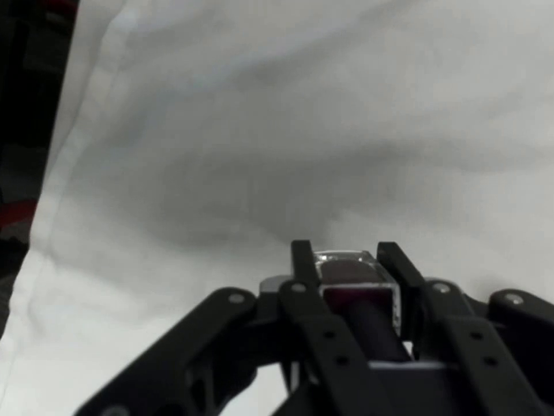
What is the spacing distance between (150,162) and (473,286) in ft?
0.613

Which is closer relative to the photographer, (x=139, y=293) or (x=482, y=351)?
(x=482, y=351)

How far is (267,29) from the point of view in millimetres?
204

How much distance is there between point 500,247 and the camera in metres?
0.224

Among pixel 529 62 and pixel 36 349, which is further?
pixel 36 349

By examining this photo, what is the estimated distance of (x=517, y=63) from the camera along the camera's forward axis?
0.655ft

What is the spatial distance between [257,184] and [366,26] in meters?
0.093

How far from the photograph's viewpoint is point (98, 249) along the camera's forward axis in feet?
0.796

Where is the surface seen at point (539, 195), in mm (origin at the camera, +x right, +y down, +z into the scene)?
(132, -6, 215)

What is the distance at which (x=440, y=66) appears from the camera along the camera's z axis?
0.203m

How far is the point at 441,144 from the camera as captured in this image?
0.213 meters

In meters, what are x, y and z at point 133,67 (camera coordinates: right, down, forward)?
(-0.072, -0.071, 0.212)

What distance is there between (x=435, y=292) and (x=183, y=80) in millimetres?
157

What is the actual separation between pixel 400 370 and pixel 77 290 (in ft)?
0.707

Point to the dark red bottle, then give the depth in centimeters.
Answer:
(359, 294), 13.4 centimeters

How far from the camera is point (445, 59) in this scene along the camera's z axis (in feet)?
0.662

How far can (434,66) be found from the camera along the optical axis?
7.99 inches

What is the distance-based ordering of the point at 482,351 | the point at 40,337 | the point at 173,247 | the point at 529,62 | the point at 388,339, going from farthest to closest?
1. the point at 40,337
2. the point at 173,247
3. the point at 529,62
4. the point at 388,339
5. the point at 482,351
